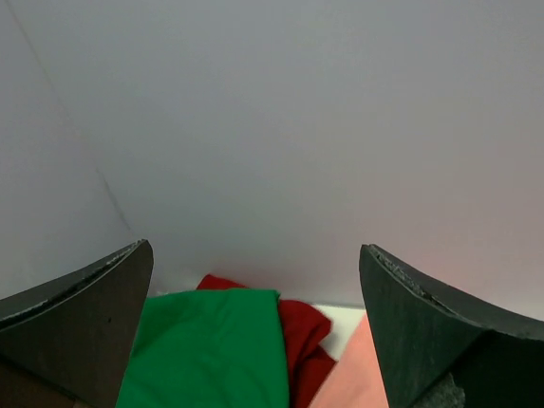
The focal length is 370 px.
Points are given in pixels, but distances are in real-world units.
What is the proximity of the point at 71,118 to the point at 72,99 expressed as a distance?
29 mm

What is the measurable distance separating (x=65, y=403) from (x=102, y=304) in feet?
0.086

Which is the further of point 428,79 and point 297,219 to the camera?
point 297,219

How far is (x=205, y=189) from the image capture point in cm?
47.4

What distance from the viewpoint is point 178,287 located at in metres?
0.630

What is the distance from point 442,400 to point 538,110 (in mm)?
326

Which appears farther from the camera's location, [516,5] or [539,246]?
[539,246]

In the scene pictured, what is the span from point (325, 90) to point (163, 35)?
16.8 cm

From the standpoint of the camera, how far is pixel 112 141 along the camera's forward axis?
46.8cm

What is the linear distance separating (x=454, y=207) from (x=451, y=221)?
0.020 meters

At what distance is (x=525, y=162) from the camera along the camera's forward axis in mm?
344

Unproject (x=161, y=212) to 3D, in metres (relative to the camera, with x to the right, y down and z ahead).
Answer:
(-0.156, 0.012, 0.524)

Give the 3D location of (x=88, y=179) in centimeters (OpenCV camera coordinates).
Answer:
(-24.9, -3.3, 50.0)

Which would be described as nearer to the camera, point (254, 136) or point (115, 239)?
point (254, 136)

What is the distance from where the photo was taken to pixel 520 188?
360 millimetres

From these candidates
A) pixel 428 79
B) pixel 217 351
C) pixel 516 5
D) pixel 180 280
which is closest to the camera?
pixel 516 5

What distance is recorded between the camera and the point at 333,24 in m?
0.317

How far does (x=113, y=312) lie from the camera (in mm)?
112

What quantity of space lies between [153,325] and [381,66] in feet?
1.376

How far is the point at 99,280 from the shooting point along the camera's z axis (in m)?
0.103

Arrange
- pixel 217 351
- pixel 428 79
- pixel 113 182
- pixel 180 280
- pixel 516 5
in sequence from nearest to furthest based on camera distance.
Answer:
1. pixel 516 5
2. pixel 428 79
3. pixel 217 351
4. pixel 113 182
5. pixel 180 280

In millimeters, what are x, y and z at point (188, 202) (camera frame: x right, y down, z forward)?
(-112, -2, 498)

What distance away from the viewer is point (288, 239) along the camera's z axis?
48.7 cm
